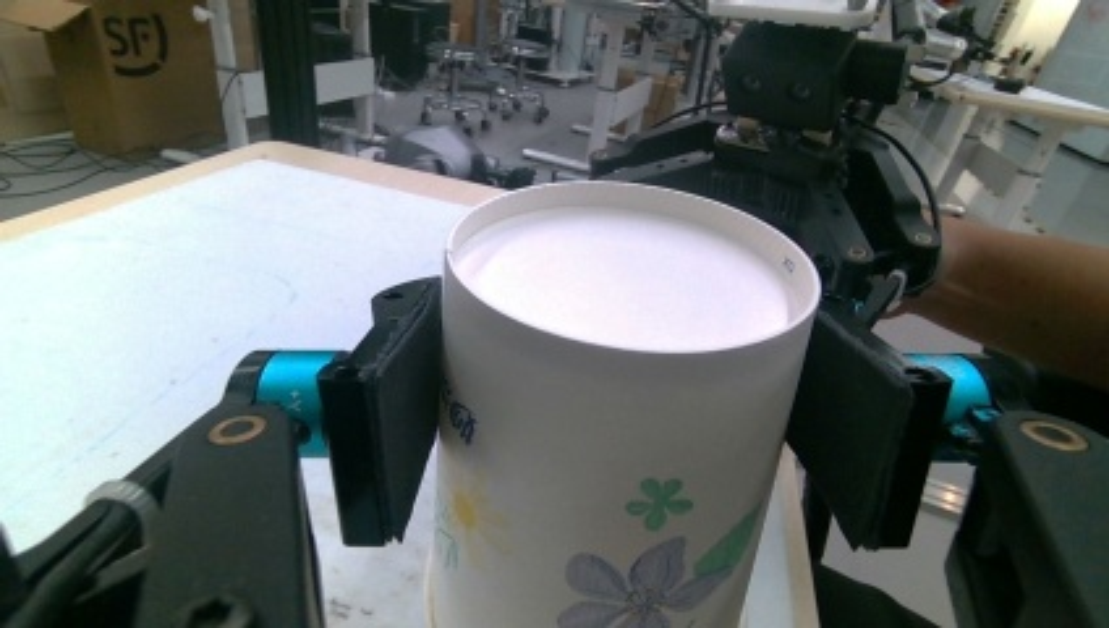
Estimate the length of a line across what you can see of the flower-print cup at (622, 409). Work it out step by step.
True span ~ 5.3 cm
Opposite edges: (445, 400), (785, 419)
Apparent span = sqrt((785 - 445)**2 + (419 - 400)**2) = 341 px
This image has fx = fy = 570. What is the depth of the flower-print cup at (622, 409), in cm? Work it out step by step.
Distance from the camera = focal length * true span / apparent span = 570 * 5.3 / 341 = 8.9 cm
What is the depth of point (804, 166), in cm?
20.4
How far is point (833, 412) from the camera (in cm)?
8.8
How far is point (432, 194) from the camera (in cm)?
56.9
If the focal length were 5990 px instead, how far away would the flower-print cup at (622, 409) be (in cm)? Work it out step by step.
Distance from the camera = focal length * true span / apparent span = 5990 * 5.3 / 341 = 93.1 cm
